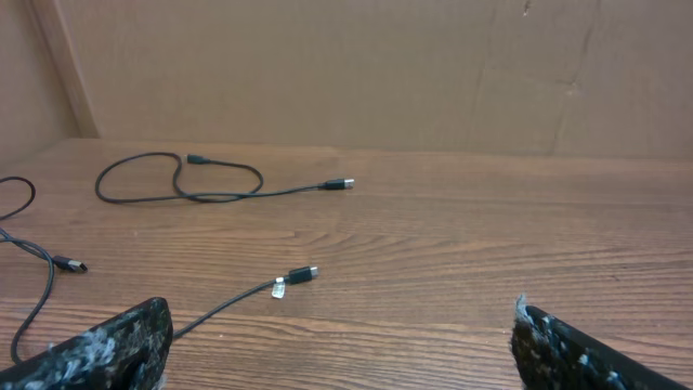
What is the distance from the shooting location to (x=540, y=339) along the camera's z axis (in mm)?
83

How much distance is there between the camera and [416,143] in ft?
2.00

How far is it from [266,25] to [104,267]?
0.40 metres

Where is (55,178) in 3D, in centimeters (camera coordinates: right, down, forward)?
(-42.9, -2.6, 51.1)

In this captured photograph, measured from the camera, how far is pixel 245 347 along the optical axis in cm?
27.5

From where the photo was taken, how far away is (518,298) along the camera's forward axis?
1.054 feet

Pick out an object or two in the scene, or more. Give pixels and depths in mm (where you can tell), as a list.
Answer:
- clear-tipped plug (301, 275)
- looped cable (173, 177)
- cardboard wall (378, 65): 551 mm

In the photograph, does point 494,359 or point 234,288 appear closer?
point 494,359

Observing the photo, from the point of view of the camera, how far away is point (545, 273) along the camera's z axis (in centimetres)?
35.0

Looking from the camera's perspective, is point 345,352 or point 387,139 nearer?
point 345,352

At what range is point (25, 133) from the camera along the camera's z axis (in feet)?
1.86

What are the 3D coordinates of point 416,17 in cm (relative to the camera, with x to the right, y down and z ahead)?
(10.1, -26.2, 51.6)

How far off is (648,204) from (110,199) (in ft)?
2.33

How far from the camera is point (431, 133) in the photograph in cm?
59.9

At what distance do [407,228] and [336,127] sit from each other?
0.858ft

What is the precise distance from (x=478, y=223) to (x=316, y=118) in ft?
1.05

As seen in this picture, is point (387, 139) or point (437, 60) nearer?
point (437, 60)

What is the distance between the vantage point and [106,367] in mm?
71
